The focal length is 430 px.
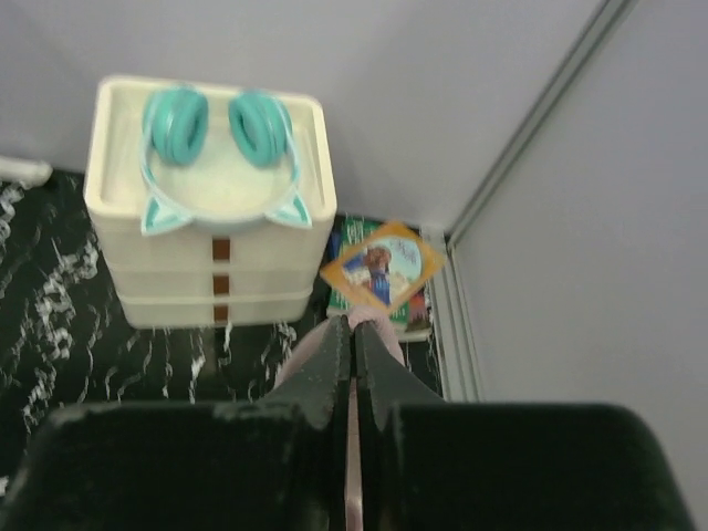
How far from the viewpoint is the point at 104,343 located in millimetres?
614

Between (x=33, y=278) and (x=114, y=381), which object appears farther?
(x=33, y=278)

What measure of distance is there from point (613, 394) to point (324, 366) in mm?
515

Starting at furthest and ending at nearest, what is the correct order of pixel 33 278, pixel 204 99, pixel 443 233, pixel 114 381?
pixel 443 233 → pixel 33 278 → pixel 114 381 → pixel 204 99

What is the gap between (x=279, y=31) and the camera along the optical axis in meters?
0.577

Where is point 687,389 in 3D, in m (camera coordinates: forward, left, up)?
(0.415, -0.319, -0.116)

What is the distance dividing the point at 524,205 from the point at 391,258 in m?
0.239

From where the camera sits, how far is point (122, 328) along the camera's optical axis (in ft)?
2.078

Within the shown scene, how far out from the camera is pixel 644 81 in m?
0.505

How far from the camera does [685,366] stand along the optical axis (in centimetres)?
42.0

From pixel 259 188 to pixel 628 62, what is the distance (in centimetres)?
48.0

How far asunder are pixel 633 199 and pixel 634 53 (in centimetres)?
18.4

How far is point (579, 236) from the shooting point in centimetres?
58.1

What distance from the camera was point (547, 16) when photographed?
572mm

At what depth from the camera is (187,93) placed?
47.7 centimetres

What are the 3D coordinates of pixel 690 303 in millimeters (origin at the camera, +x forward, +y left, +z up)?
(422, -327, -33)

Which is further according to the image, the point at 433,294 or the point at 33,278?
the point at 433,294

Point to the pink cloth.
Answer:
(352, 323)
